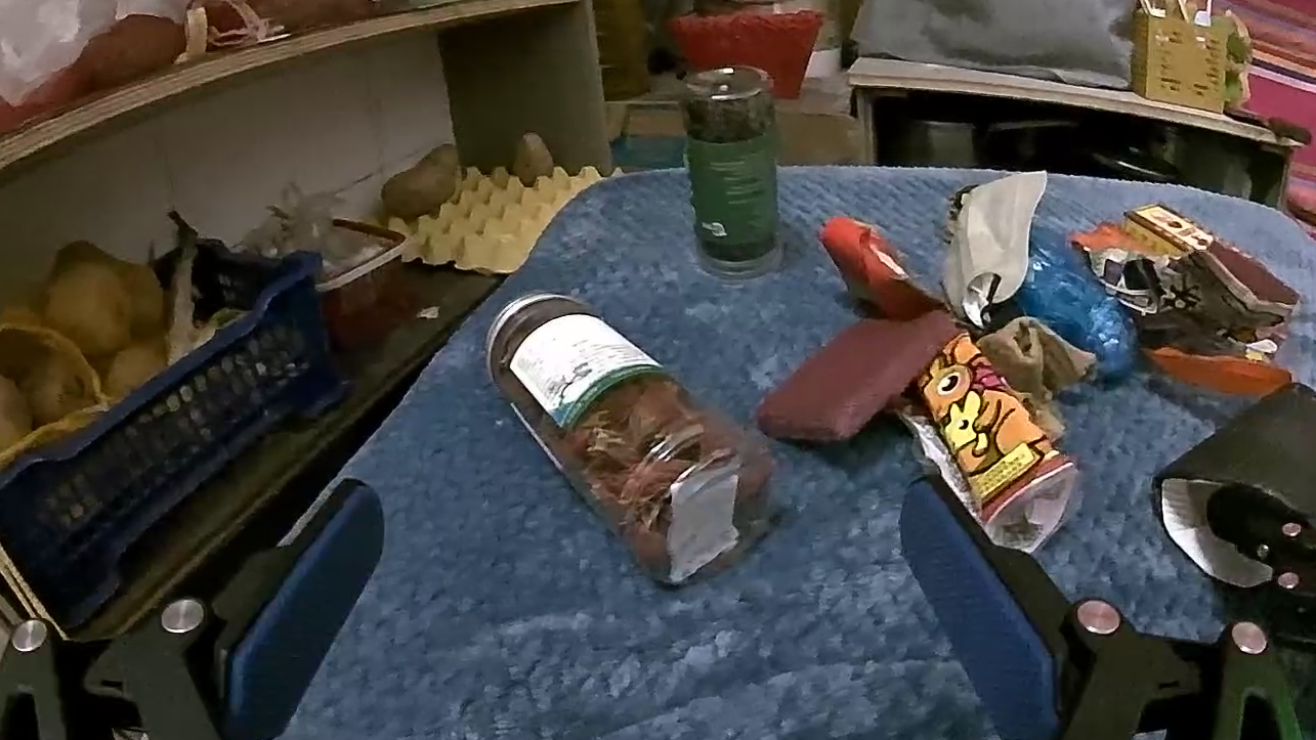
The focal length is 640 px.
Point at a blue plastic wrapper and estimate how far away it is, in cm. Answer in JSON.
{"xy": [1061, 291], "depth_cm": 27.0}
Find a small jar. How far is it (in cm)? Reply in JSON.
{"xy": [675, 476], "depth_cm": 19.6}
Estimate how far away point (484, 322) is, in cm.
39.1
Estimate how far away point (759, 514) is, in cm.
22.2
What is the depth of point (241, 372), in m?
0.407
